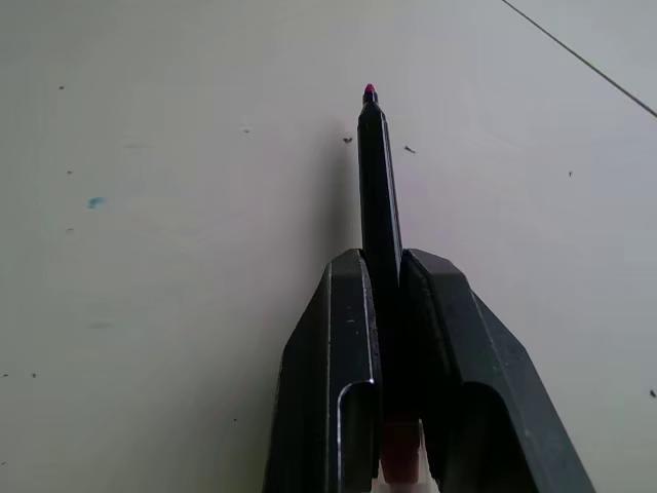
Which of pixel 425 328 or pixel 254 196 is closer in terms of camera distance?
pixel 425 328

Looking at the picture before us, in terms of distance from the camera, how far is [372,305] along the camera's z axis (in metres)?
0.069

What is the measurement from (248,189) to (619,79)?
6.61 inches

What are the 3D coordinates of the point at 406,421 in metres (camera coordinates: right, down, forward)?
(0.015, 0.033, 0.075)

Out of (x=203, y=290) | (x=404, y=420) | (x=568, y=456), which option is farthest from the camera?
(x=203, y=290)

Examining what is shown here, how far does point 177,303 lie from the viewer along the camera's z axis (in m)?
0.102

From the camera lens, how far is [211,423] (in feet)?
0.273

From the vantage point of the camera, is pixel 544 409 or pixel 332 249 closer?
pixel 544 409

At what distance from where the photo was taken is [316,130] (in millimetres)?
140

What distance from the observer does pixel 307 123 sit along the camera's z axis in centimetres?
14.1

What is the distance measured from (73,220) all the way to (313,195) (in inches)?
2.73

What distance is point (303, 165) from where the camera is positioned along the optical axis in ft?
0.432

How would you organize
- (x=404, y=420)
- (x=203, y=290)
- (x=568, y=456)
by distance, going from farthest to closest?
(x=203, y=290) → (x=404, y=420) → (x=568, y=456)

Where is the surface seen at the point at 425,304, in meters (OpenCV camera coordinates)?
(0.018, 0.010, 0.070)

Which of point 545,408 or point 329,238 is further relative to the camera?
point 329,238

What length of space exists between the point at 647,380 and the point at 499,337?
0.205 feet

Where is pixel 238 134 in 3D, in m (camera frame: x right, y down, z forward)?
(-0.028, -0.038, 0.137)

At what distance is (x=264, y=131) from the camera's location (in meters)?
0.138

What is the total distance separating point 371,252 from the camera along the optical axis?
91 millimetres

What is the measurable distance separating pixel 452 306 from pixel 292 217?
0.211 ft

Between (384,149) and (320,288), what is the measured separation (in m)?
0.051

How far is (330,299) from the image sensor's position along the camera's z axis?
2.69 inches

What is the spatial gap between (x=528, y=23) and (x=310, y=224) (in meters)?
0.162
